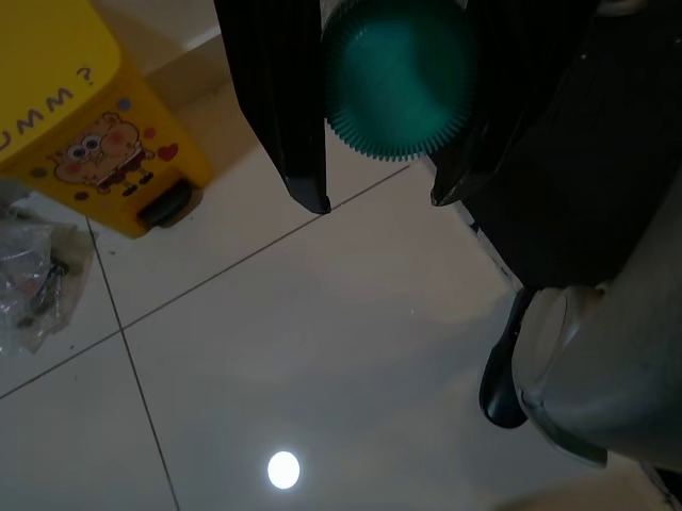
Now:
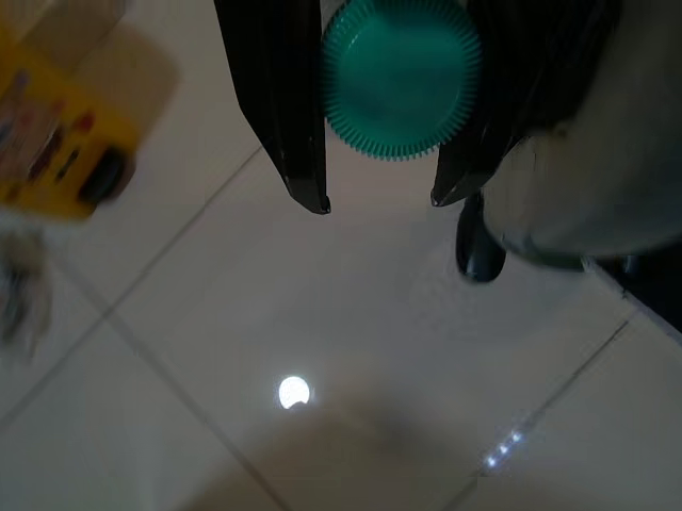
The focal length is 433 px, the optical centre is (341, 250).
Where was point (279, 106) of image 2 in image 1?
on the gripper
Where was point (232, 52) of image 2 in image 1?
on the gripper
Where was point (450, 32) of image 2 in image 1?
on the gripper
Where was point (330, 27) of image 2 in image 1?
on the gripper
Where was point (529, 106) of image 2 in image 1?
on the gripper
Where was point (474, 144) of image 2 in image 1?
on the gripper
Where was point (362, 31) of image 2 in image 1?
moved
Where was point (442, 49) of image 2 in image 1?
on the gripper
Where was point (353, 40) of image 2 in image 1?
moved
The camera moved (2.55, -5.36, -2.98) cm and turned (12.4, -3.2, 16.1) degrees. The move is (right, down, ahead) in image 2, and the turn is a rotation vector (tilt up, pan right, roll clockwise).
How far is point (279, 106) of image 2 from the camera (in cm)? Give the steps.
Match in image 1: it moves with the camera, so can't triangulate
Depth ≈ 7.2 cm
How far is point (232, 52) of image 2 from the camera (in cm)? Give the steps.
Match in image 1: it moves with the camera, so can't triangulate
Depth ≈ 6.8 cm
